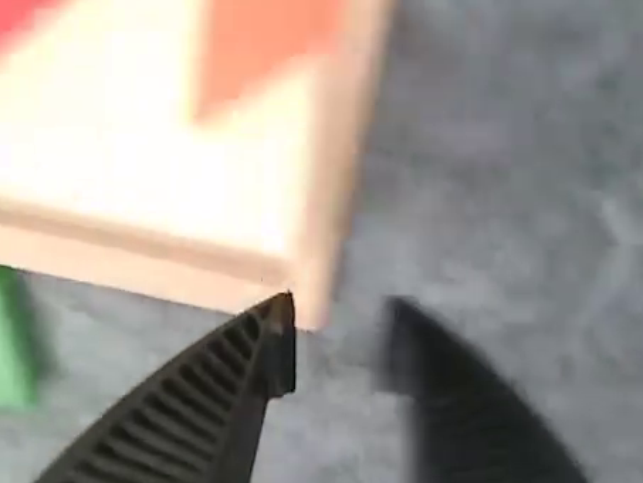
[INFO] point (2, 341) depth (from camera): 15 cm
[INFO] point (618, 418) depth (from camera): 16 cm
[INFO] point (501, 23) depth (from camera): 13 cm
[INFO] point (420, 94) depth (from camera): 13 cm
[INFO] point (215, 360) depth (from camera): 11 cm
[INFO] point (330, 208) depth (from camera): 14 cm
